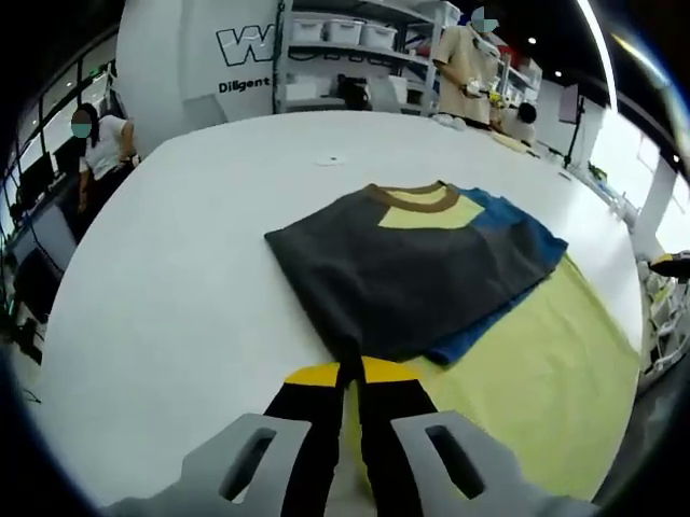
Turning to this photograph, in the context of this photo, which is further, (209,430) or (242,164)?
(242,164)

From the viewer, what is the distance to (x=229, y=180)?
11.30 inches

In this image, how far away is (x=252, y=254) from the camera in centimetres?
18.5

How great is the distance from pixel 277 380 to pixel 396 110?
2.034 meters

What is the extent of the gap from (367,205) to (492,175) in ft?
1.183

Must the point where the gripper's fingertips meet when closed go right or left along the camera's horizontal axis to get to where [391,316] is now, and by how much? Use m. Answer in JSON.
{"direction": "right", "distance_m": 0.029}

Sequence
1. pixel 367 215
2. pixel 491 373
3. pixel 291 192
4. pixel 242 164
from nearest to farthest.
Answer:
pixel 491 373, pixel 367 215, pixel 291 192, pixel 242 164

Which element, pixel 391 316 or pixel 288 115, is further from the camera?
pixel 288 115

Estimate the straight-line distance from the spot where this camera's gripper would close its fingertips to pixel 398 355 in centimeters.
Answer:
3.3

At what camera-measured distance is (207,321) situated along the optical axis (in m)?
0.135

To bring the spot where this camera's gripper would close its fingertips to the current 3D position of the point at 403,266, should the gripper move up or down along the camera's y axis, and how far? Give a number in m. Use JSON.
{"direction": "up", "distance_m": 0.044}

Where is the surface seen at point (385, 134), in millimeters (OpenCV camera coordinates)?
(91, -326, 532)

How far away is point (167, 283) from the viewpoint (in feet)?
0.498

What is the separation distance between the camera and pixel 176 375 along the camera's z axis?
102 mm

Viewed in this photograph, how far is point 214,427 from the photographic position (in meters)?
0.086

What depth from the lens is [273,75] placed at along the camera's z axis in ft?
5.488

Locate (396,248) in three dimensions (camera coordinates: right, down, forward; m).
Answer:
(0.038, -0.009, 0.189)

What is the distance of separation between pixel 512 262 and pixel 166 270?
33.9cm

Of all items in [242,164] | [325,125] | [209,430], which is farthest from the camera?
[325,125]

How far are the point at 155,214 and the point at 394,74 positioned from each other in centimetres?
307.0

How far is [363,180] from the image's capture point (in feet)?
0.985

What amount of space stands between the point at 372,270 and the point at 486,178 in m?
0.378

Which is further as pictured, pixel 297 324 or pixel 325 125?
pixel 325 125

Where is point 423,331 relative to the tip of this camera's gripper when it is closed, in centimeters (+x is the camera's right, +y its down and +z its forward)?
(4.9, -0.4, 1.3)

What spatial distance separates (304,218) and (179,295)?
13.9cm

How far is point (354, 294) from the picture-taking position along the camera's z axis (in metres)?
0.151

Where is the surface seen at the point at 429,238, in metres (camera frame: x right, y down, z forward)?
(0.073, -0.019, 0.204)
